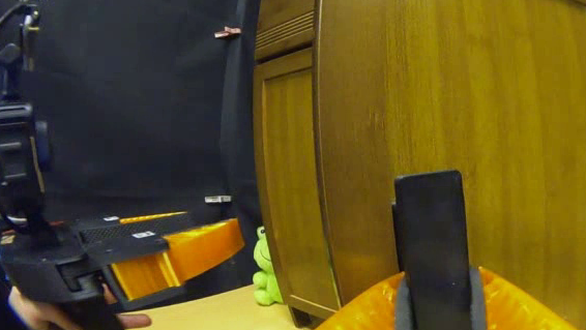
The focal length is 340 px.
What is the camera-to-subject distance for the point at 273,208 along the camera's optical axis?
605mm

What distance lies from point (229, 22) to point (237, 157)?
0.648 m

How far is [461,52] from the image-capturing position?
0.551 feet

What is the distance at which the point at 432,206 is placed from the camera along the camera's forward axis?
124mm

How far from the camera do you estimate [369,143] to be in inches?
6.36

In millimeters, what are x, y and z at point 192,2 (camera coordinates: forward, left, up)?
(1248, 510, 727)

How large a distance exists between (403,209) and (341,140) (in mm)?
51

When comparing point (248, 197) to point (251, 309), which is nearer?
point (251, 309)

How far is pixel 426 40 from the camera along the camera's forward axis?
164 mm

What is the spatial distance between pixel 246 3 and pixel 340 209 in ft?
4.554

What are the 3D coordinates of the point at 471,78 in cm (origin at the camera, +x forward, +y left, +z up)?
(17.1, -10.5, 5.9)

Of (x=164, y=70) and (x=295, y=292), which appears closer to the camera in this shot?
(x=295, y=292)

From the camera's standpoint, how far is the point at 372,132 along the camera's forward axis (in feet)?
0.531

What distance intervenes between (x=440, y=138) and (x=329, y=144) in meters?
0.065

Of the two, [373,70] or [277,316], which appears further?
[277,316]

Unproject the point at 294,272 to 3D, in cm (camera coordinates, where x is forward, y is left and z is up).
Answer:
(59.7, 1.2, -22.3)

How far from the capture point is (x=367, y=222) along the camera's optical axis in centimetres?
16.0

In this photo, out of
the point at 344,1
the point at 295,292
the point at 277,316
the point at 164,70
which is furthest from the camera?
the point at 164,70

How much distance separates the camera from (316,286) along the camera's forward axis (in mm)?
555

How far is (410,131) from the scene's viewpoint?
16.7 centimetres

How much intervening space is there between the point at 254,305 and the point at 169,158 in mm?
718

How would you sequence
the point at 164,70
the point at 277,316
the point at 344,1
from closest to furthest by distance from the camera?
the point at 344,1, the point at 277,316, the point at 164,70

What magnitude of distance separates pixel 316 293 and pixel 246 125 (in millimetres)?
877
